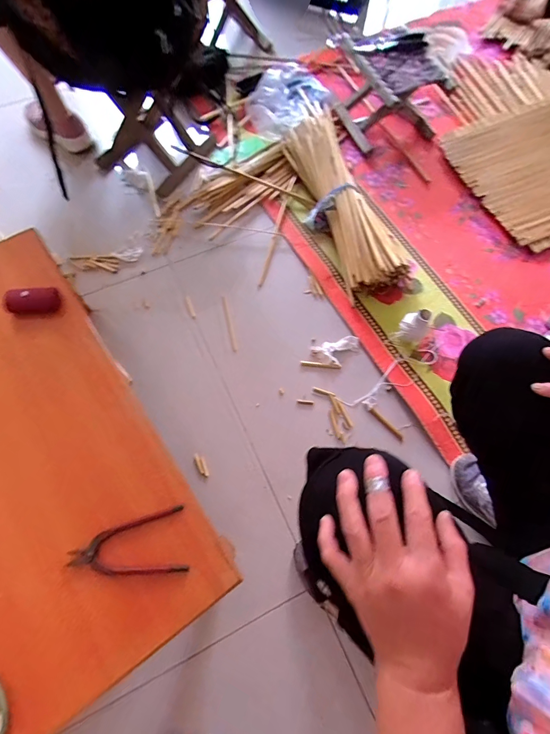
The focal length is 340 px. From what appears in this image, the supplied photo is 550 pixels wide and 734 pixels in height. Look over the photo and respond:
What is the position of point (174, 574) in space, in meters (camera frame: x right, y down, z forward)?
(-0.129, 0.268, 0.440)

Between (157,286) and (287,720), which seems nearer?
(287,720)

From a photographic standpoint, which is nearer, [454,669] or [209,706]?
[454,669]

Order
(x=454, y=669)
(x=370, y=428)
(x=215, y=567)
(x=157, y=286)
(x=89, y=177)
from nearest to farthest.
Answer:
(x=454, y=669) < (x=215, y=567) < (x=370, y=428) < (x=157, y=286) < (x=89, y=177)

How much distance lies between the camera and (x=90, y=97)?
0.867 m

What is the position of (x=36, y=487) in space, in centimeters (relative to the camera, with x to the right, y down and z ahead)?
(-32.5, 16.5, 46.5)

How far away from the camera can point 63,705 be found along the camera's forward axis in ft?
1.273

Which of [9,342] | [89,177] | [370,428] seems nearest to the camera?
[9,342]

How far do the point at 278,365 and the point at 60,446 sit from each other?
1.476 feet

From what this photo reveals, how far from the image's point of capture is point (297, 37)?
3.805 ft

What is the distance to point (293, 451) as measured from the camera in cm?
72.3

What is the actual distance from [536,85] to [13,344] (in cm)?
156.8

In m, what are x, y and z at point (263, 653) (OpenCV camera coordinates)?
(-0.020, 0.509, 0.608)

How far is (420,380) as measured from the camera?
0.768 meters

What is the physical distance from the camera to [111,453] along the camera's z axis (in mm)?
496

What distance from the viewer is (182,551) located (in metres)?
0.451

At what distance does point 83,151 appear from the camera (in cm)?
101.2

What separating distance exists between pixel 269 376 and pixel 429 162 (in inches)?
30.13

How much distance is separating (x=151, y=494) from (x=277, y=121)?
1.005 m

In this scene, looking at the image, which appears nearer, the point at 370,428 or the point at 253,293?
the point at 370,428

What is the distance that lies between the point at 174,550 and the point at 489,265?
961 millimetres

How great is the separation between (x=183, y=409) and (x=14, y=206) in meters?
0.750

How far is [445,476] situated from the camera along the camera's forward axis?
708 mm
